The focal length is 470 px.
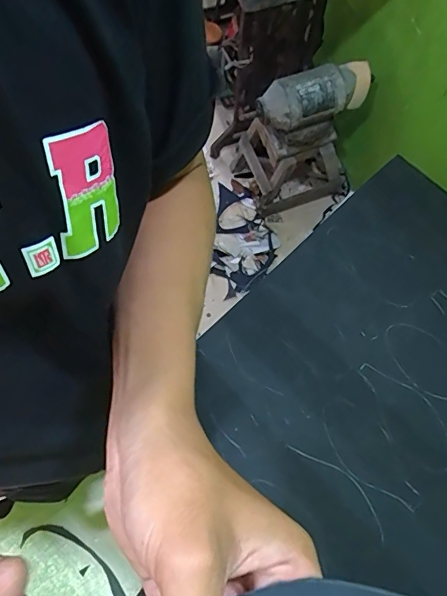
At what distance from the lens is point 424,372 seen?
68.7 cm

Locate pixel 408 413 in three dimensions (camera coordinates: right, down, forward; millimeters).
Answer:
(266, 165, 670)

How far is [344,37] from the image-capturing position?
141.3 cm

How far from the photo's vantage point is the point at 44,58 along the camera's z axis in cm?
19.5

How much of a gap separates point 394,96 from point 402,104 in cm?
3.6

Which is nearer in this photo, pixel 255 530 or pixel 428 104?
pixel 255 530

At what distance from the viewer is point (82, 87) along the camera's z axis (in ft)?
0.700

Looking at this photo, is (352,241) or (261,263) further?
(261,263)

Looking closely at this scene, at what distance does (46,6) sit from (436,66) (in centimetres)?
119.1

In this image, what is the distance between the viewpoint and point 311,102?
1.162 metres

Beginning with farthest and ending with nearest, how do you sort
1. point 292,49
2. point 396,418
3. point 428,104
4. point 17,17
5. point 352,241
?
point 292,49 > point 428,104 > point 352,241 > point 396,418 > point 17,17

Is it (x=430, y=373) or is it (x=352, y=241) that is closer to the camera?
(x=430, y=373)

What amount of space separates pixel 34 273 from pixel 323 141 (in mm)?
1259

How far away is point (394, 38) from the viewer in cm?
122.3

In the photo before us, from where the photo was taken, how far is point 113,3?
0.684 feet

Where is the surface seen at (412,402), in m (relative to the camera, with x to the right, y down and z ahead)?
(0.274, 0.151, 0.674)

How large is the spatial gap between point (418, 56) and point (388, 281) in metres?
0.765

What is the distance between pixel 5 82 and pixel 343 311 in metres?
0.611

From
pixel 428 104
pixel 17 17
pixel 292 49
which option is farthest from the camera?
pixel 292 49

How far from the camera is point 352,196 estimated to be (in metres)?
0.783

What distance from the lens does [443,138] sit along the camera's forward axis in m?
1.202

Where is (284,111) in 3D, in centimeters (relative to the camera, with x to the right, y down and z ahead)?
(15.2, -46.3, 115.9)

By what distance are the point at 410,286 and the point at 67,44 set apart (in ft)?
2.100
